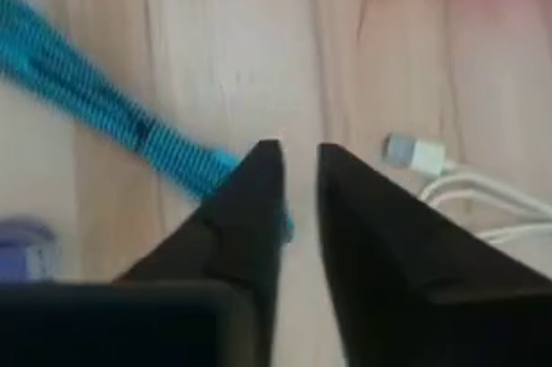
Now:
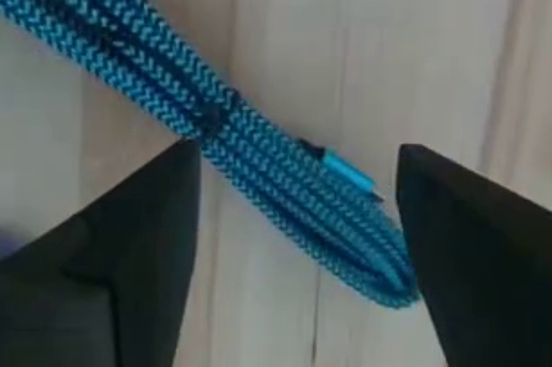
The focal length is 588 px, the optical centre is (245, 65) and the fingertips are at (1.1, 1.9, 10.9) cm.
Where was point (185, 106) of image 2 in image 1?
[126, 124]
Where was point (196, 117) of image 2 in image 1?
[133, 130]
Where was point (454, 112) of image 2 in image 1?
[298, 122]
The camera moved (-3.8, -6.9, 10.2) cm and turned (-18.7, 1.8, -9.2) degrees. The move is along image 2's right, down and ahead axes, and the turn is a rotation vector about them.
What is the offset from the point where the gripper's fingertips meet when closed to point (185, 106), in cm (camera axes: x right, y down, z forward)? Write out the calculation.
Match in image 1: (126, 124)
Lens distortion: small
Without the rotation = (126, 124) rotated by (18.7, -1.8, 9.2) degrees = (111, -92)
Shift in y = -92 - 106 = -198 px
Pixels from centre = -92 - 65 = -157 px
Depth = (focal length * move down - pixels from centre * move ahead) / shift = (588 * (-6.9) - (-157) * 10.2) / (-198) = (-4057.2 - (-1601.4)) / (-198) = -2455.8 / (-198) = 12.4 cm
Right of the camera = (x - centre x) * depth / focal length = (185 - 245) * 12.4 / 588 = -1.3 cm
Down from the camera = (y - centre y) * depth / focal length = (106 - 65) * 12.4 / 588 = 0.9 cm
From the fingertips = (right, down, depth) - fingertips = (-1.3, 0.9, 12.4) - (1.1, 1.9, 10.9) = (-2.4, -1.0, 1.5) cm
Between the fingers? no
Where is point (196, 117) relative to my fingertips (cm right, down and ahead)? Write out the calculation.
Match in image 1: (133, 130)
Lens distortion: small
Without the rotation = (133, 130) rotated by (18.7, -1.8, 9.2) degrees = (117, -85)
Shift in y = -85 - 117 = -202 px
Pixels from centre = -85 - 65 = -150 px
Depth = (focal length * move down - pixels from centre * move ahead) / shift = (588 * (-6.9) - (-150) * 10.2) / (-202) = (-4057.2 - (-1530)) / (-202) = -2527.2 / (-202) = 12.5 cm
Right of the camera = (x - centre x) * depth / focal length = (196 - 245) * 12.5 / 588 = -1.0 cm
Down from the camera = (y - centre y) * depth / focal length = (117 - 65) * 12.5 / 588 = 1.1 cm
From the fingertips = (right, down, depth) - fingertips = (-1.0, 1.1, 12.5) - (1.1, 1.9, 10.9) = (-2.1, -0.8, 1.6) cm
Between the fingers? no
